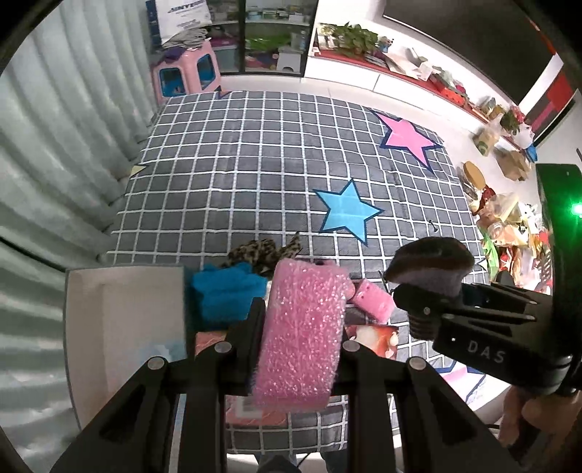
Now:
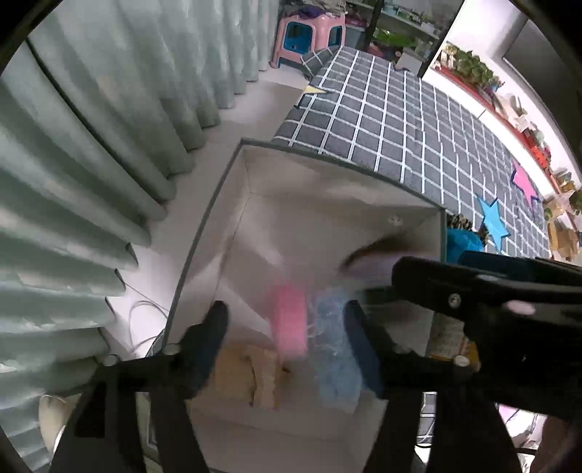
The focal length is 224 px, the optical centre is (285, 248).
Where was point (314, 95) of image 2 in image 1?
[136, 176]
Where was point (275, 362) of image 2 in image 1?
hidden
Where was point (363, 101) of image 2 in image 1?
[175, 158]
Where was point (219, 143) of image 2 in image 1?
hidden
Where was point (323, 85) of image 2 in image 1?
[145, 159]
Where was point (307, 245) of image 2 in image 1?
[138, 313]
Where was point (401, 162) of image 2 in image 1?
[205, 207]
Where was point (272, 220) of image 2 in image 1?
[117, 302]
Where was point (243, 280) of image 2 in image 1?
[113, 346]
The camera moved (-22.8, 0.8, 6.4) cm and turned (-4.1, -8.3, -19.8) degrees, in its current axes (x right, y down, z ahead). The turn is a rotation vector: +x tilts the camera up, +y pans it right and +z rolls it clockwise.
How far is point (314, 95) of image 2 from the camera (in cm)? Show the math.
Match in image 1: (136, 176)
Lens distortion: too large to triangulate
Depth ≈ 32.4 cm
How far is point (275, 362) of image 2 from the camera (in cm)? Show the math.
Match in image 1: hidden, so can't triangulate
Depth ≈ 19.5 cm
